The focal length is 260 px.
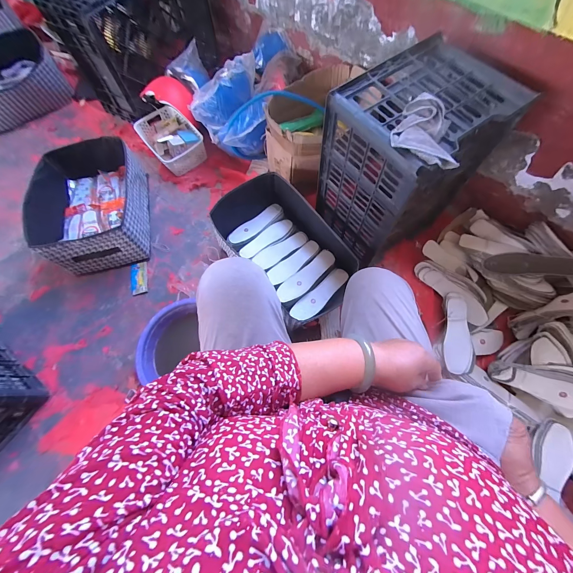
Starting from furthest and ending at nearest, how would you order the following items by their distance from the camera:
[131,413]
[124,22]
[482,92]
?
[124,22]
[482,92]
[131,413]

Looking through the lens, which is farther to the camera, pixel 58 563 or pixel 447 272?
pixel 447 272

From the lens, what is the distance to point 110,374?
2.788 ft

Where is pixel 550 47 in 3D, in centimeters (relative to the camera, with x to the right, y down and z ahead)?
(57.4, -51.9, 56.9)

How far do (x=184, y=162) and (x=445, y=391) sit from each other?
1.15 meters

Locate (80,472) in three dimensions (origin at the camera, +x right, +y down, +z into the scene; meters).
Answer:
(-0.140, 0.126, 0.177)

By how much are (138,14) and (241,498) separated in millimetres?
1695

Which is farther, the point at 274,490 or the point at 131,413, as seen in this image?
the point at 131,413

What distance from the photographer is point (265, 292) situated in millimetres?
438

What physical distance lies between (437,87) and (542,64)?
0.26 metres

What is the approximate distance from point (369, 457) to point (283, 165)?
92.4 cm

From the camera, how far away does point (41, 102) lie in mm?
1218

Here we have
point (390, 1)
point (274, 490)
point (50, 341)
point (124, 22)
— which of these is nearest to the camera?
point (274, 490)

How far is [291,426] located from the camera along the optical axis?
212 millimetres

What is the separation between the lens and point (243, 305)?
39.5cm

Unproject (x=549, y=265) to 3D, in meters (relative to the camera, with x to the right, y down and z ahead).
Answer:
(0.760, -0.060, 0.757)

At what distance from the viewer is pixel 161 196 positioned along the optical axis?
3.462ft

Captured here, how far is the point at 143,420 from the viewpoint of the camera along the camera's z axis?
222 millimetres

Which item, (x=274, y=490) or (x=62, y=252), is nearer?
(x=274, y=490)

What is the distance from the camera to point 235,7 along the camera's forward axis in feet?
3.80

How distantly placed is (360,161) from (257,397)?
1.847 ft

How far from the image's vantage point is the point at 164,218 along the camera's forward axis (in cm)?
105.8

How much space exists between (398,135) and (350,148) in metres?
0.14
